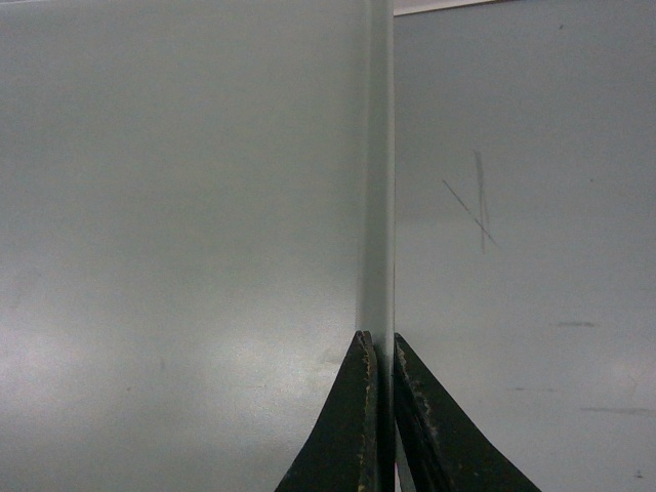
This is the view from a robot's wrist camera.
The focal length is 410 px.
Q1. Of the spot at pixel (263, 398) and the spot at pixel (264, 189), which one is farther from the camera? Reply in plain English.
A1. Comparing the spot at pixel (263, 398) and the spot at pixel (264, 189), the more distant object is the spot at pixel (264, 189).

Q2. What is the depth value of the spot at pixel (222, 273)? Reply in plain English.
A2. The z-distance from the camera to the spot at pixel (222, 273) is 4.6 inches.

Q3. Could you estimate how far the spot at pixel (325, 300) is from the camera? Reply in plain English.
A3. The depth of the spot at pixel (325, 300) is 4.8 inches.

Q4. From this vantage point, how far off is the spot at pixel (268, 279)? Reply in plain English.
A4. The camera sees the spot at pixel (268, 279) at a depth of 4.6 inches.

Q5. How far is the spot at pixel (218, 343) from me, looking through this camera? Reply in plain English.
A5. The spot at pixel (218, 343) has a depth from the camera of 4.3 inches.

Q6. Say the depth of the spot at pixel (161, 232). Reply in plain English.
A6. The image puts the spot at pixel (161, 232) at a depth of 5.0 inches.

